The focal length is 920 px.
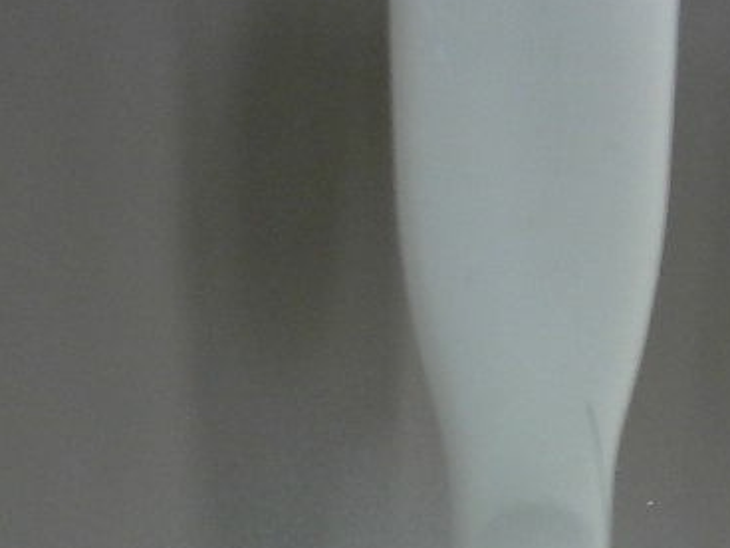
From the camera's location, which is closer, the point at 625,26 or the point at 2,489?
the point at 625,26

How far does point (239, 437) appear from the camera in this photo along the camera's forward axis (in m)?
0.264

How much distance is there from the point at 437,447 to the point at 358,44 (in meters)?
0.117

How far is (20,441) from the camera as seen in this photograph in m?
0.260

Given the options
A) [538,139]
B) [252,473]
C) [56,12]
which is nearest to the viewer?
[538,139]

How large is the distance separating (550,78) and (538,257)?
25mm

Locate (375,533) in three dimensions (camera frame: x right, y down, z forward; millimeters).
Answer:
(3, 76, 271)

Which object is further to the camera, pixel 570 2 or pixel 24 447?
pixel 24 447

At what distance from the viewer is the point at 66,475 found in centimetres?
26.2

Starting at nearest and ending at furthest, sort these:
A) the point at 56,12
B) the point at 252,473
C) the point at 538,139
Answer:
the point at 538,139
the point at 56,12
the point at 252,473

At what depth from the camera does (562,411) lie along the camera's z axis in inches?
4.95

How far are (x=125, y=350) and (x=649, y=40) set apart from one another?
172mm

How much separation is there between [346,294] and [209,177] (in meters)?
0.049

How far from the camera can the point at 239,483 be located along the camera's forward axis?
266mm

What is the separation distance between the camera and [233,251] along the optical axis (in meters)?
0.255

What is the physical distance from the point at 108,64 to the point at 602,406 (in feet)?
0.560

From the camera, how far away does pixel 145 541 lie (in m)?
0.267

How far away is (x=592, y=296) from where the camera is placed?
12.8cm

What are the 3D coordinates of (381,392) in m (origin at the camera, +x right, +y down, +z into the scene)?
(0.005, 0.034, 0.264)

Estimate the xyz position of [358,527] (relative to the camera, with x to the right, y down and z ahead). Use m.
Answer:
(-0.002, 0.074, 0.270)

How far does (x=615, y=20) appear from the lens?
131 millimetres

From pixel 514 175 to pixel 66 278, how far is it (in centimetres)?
16.3

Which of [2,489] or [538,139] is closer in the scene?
[538,139]
